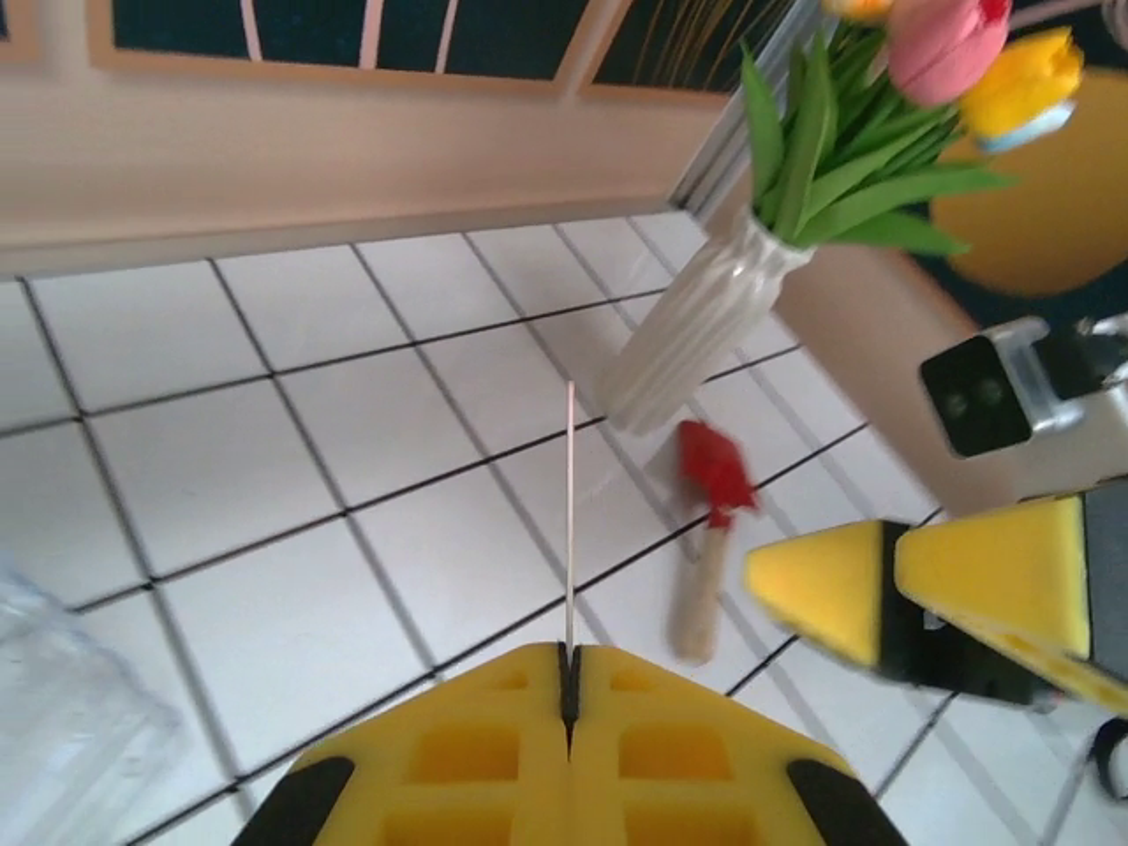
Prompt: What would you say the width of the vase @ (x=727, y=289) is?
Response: 58 mm

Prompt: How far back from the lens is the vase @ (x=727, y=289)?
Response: 414 mm

